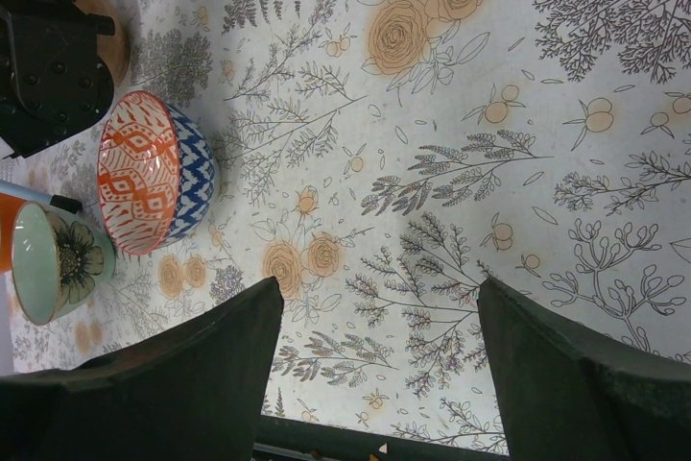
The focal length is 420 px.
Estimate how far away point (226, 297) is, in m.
0.334
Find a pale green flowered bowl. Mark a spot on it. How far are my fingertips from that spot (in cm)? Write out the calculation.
Where the fingertips would meet: pixel (378, 286), depth ≈ 14.9 cm
Pale green flowered bowl: pixel (61, 250), depth ≈ 36.7 cm
Forward = object depth − fingertip depth = 36.7 − 14.9 = 21.8 cm
Right of the fingertips ≈ -28.5 cm
Down from the fingertips ≈ -0.5 cm
Straight-line distance = √(forward² + right² + down²) = √(21.8² + (-28.5)² + (-0.5)²) = 35.9 cm
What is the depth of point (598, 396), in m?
0.068
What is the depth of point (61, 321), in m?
0.523
